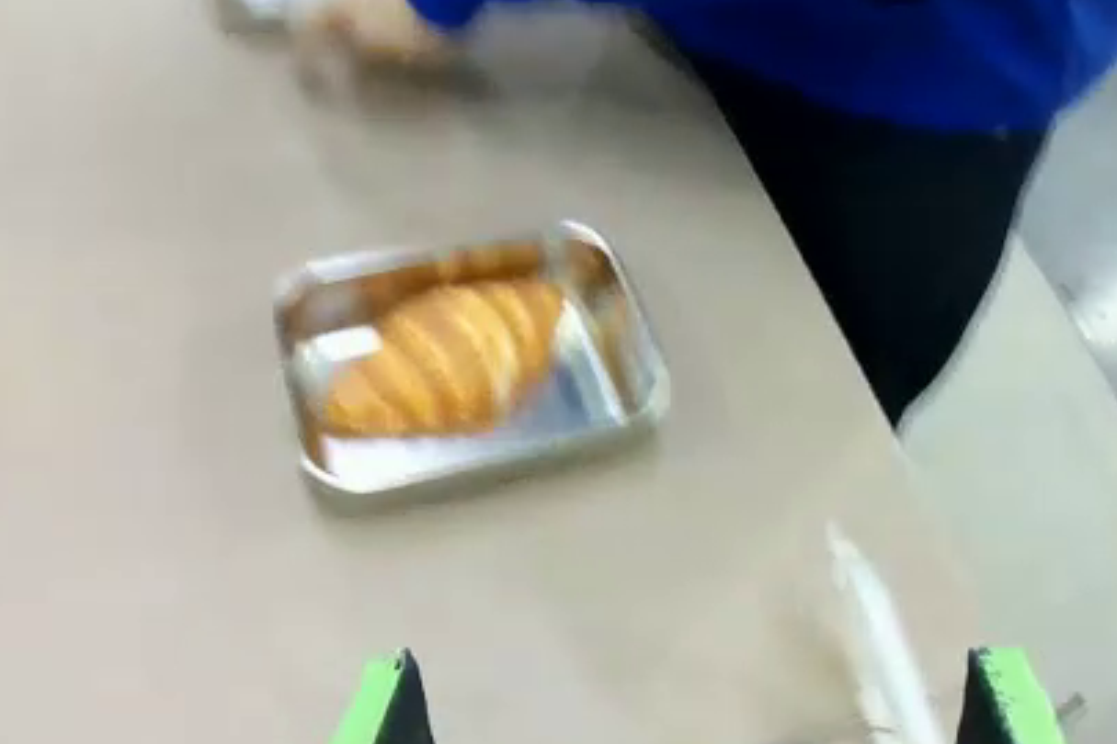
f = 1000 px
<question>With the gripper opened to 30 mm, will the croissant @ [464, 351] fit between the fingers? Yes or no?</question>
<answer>no</answer>
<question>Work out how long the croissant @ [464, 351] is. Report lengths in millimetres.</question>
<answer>It measures roughly 114 mm.</answer>
